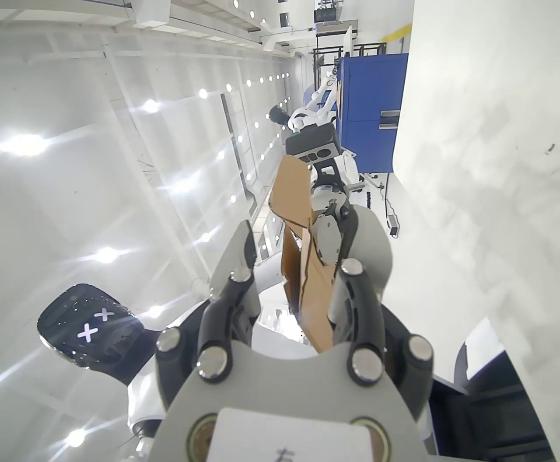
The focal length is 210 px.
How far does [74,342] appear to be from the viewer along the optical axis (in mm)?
420

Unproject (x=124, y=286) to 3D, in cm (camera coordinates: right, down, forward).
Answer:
(-267.8, 111.4, 344.2)

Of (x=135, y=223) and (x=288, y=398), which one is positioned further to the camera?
(x=135, y=223)

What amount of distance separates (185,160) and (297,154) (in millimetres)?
4891

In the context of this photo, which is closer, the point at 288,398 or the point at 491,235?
the point at 288,398

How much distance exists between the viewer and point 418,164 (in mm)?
466

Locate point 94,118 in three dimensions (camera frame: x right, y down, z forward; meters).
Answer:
(-2.910, -1.581, 3.039)

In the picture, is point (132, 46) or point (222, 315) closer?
point (222, 315)

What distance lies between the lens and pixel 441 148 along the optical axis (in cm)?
37.4

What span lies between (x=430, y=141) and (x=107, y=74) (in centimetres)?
465.6

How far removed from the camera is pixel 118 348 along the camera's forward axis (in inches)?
18.16

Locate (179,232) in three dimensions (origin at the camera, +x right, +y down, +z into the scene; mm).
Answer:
(-2155, 250, 4376)

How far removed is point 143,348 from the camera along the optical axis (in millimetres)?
476

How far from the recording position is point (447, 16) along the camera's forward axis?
33.0 cm

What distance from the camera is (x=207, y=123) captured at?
5050mm

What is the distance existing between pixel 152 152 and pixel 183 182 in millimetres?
827

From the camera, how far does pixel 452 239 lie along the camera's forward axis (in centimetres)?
34.1

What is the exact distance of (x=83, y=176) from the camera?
9.735 feet

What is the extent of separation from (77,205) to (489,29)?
424.9 cm

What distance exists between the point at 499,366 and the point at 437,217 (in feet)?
1.909

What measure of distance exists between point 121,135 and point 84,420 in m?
4.503

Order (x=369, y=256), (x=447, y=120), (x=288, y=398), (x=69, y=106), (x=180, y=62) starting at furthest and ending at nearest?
(x=180, y=62) → (x=69, y=106) → (x=447, y=120) → (x=369, y=256) → (x=288, y=398)

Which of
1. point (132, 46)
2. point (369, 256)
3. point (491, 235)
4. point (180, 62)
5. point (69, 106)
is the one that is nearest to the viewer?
point (369, 256)
